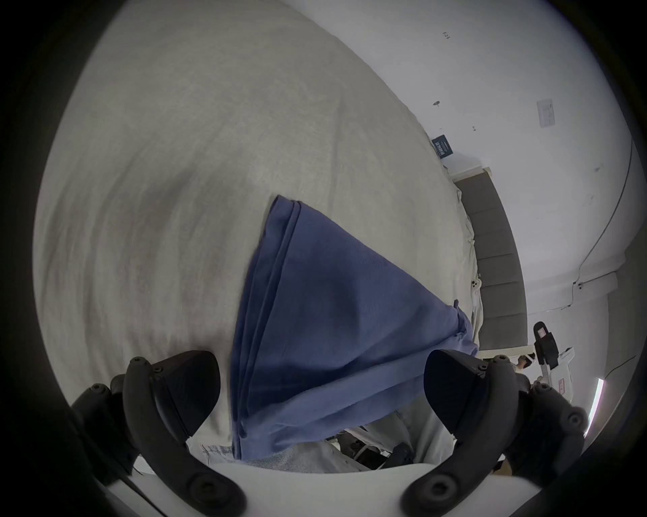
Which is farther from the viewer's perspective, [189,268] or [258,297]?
[258,297]

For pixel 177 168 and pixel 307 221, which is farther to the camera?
pixel 307 221

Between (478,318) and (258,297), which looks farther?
(478,318)

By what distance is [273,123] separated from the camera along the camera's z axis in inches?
5.00

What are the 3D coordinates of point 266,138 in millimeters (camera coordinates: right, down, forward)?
(-43, -91, 121)

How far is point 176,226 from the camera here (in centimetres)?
7.7

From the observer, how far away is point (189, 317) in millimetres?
76

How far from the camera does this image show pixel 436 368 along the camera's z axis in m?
0.072

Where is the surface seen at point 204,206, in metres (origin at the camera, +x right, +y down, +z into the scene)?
(-0.065, -0.029, 0.088)

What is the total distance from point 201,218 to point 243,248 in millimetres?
29

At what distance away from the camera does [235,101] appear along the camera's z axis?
0.104 metres

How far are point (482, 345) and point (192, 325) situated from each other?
3.581 feet

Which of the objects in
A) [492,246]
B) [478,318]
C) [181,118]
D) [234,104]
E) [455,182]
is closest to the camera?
[181,118]

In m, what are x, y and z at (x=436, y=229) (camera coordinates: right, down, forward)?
(0.269, -0.070, 0.402)

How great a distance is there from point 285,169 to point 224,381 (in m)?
0.144

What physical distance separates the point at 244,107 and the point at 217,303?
0.471 feet

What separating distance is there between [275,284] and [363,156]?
191mm

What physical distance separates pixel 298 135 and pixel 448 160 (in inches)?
55.28

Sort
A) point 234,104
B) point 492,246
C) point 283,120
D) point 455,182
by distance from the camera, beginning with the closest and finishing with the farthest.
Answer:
point 234,104 → point 283,120 → point 492,246 → point 455,182

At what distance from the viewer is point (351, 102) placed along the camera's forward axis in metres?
0.230

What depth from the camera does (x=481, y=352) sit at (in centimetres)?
65.8

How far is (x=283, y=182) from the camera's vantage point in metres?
0.126

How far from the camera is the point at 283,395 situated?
88 mm
